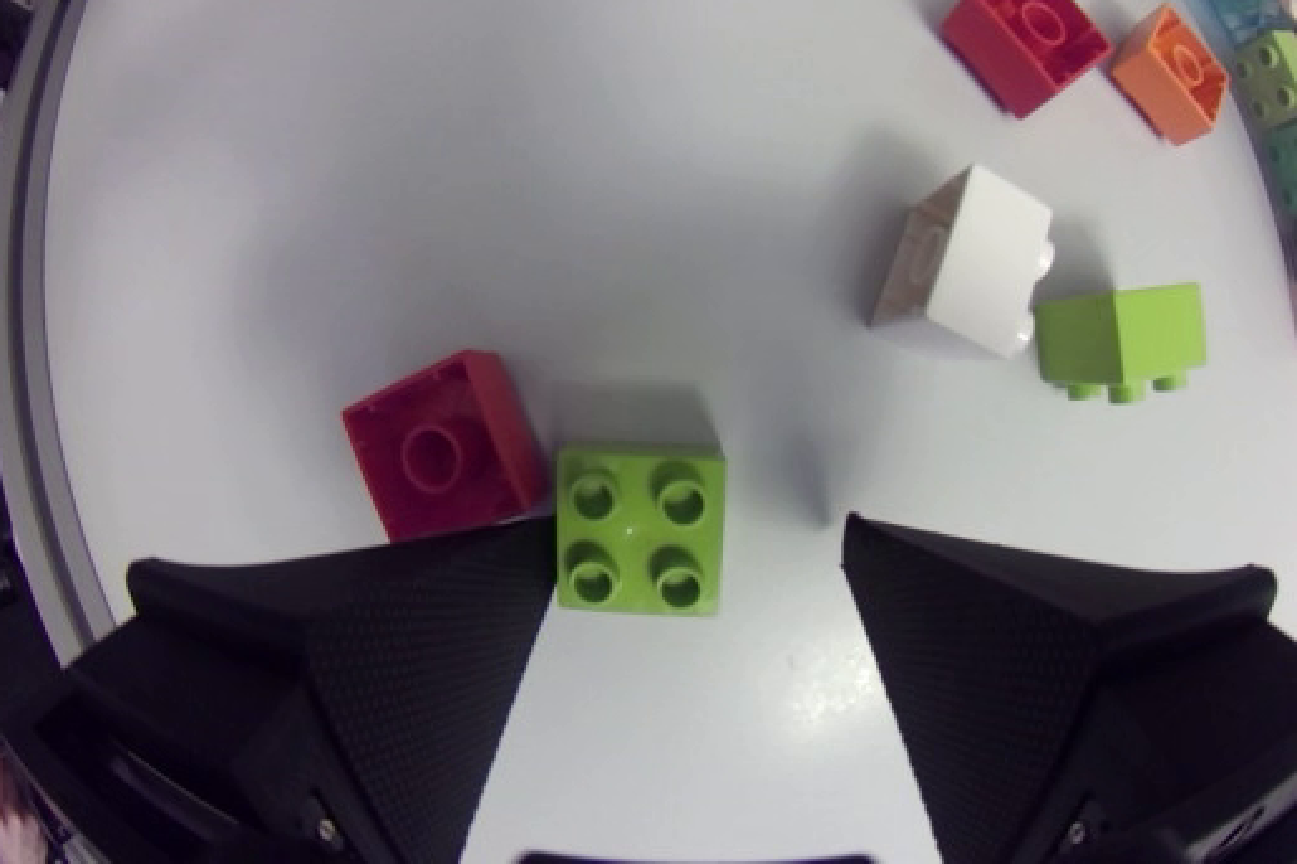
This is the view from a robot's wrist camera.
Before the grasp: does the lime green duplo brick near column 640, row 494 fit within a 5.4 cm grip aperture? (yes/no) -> yes
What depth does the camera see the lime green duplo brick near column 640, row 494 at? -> 10 cm
